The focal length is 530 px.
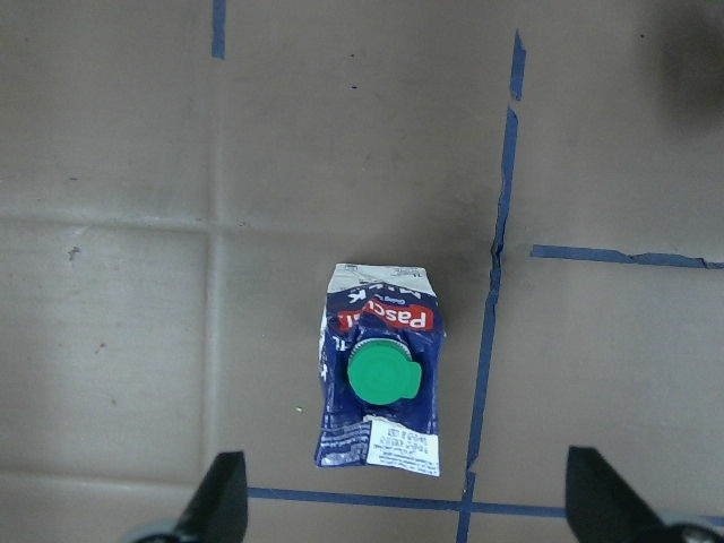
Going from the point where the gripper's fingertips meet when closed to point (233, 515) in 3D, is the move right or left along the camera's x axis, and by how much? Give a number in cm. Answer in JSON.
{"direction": "left", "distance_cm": 4.5}

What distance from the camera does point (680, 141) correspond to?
1.363 ft

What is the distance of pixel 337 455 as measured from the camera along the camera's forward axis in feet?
0.86

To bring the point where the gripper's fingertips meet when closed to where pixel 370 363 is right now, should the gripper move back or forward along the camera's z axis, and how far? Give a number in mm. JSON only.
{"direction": "forward", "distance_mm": 92}

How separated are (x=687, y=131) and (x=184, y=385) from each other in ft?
1.51

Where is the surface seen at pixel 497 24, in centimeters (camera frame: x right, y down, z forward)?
(10.2, -19.1, 40.2)

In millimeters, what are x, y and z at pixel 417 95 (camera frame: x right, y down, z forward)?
(43, -139, 411)

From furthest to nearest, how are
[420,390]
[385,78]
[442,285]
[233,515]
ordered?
1. [442,285]
2. [385,78]
3. [420,390]
4. [233,515]

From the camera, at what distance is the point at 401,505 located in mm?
471

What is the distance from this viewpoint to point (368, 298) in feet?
0.98

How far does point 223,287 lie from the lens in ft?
1.44

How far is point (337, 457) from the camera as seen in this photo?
26.1 centimetres

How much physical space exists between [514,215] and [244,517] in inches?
13.43

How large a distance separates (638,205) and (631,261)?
4.6 centimetres

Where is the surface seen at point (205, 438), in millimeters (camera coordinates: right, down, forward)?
(-139, 145, 460)

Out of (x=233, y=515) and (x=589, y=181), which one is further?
(x=589, y=181)

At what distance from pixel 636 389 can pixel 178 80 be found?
0.46m

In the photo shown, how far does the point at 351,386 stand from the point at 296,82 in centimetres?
25.8

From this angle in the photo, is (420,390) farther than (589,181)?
No

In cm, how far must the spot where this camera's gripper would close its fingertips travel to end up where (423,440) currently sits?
10.0

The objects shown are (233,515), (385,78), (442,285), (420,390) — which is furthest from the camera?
(442,285)

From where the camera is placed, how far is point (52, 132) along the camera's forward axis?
417mm

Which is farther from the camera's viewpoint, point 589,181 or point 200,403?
point 200,403

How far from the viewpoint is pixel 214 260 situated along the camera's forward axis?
43.4 centimetres

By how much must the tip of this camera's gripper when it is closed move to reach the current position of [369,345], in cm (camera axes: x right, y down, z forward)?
(-0.9, -2.3, 9.4)

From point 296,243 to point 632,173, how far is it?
10.88 inches

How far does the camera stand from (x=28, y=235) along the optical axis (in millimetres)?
431
